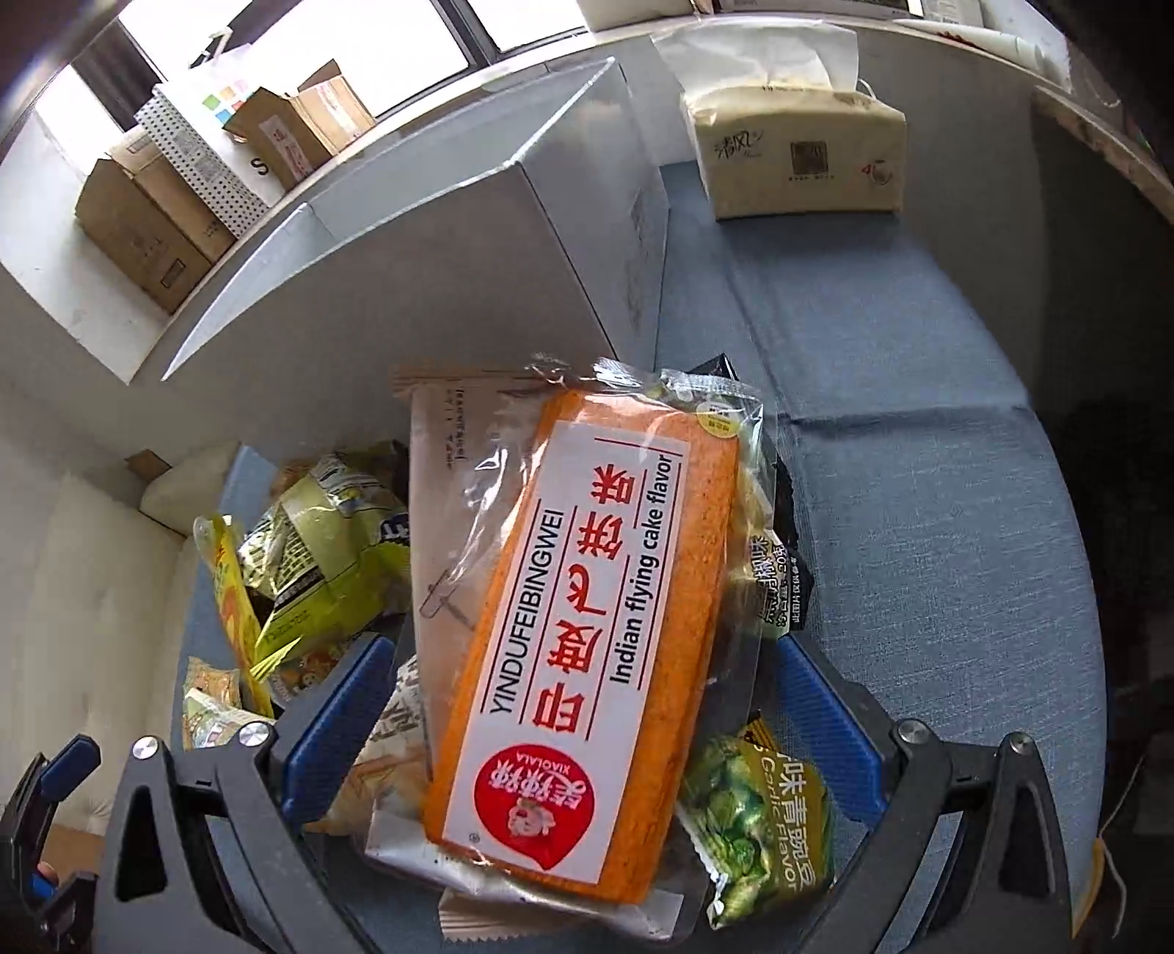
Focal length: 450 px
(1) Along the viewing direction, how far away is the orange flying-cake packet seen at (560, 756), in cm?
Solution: About 8.2 cm
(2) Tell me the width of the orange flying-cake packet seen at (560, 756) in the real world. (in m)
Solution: About 0.050 m
